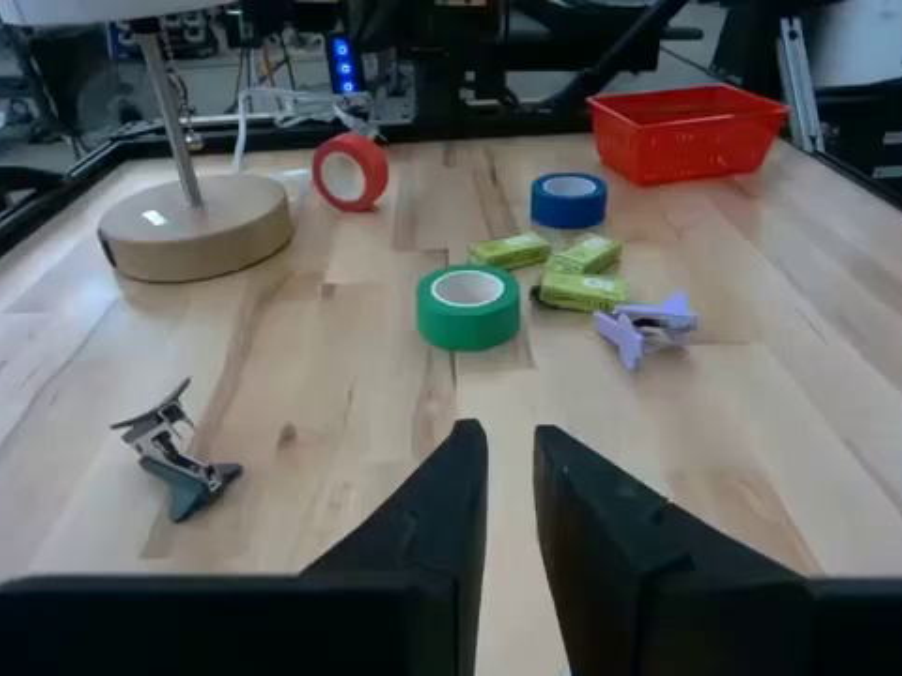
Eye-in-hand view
Operator: An instruction says 'move ___ from the green tape roll near (468, 297) to reach the purple staple remover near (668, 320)' in the camera's view. Which word would make it wrong, right or left?
Robot: Left.
Operator: If objects are stored in an array ordered by image column, with index 0 at the left, which gets index 0: the green tape roll near (468, 297) or the purple staple remover?
Robot: The green tape roll.
Operator: Scanning upward from the bottom edge of the image, which of the blue roll near (568, 194) or the purple staple remover do you hit last?
Robot: The blue roll.
